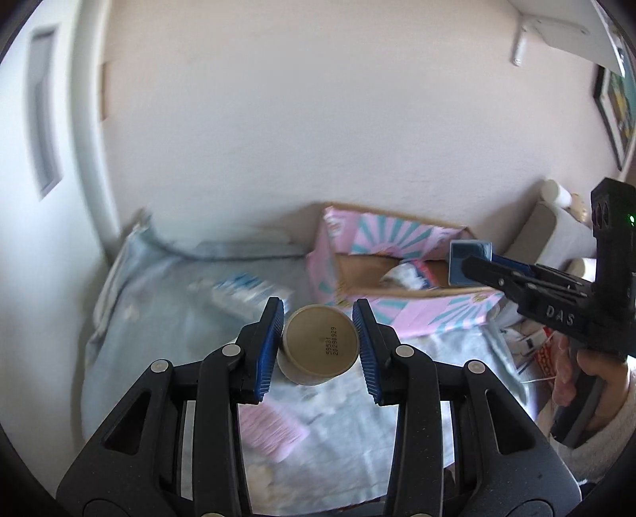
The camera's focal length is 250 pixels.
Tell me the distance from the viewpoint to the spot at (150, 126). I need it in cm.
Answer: Roughly 23.3 cm.
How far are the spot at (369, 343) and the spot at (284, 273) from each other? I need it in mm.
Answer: approx 321 mm
